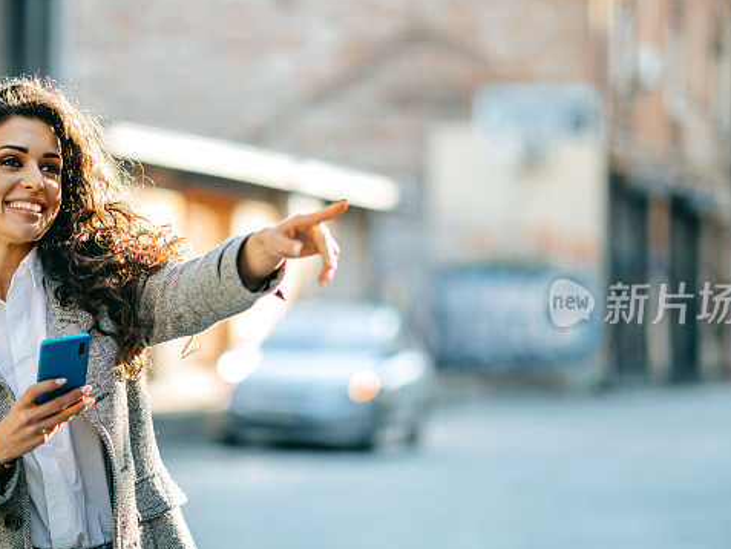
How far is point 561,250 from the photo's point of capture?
28.5 m

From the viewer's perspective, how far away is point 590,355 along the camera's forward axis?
28080 mm

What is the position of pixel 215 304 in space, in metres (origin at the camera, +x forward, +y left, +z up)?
(2.74, 0.29, -0.06)

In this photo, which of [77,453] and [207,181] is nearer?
[77,453]

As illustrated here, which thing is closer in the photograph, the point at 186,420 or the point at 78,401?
the point at 78,401

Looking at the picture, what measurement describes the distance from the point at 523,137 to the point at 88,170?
1016 inches

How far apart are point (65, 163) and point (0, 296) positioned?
302 millimetres

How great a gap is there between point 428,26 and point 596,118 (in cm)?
382

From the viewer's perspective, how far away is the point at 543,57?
28.9 m

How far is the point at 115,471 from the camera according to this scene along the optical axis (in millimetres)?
2761

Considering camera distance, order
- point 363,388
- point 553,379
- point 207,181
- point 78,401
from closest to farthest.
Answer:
point 78,401
point 363,388
point 207,181
point 553,379

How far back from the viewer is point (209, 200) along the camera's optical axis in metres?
25.0

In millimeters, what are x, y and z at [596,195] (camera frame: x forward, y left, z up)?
(28465, -4503, 1536)

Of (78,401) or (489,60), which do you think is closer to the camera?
(78,401)

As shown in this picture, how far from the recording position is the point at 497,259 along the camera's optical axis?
28.3 meters

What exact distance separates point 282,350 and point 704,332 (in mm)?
21901

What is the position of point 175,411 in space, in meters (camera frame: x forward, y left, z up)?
(18.62, 2.47, -1.79)

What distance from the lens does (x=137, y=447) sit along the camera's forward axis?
2898mm

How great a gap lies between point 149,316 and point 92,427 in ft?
0.83

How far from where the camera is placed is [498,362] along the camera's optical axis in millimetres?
28124

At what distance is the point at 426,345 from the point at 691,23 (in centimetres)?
1167

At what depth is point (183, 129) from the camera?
30.6m

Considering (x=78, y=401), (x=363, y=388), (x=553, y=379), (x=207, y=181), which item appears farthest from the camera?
(x=553, y=379)
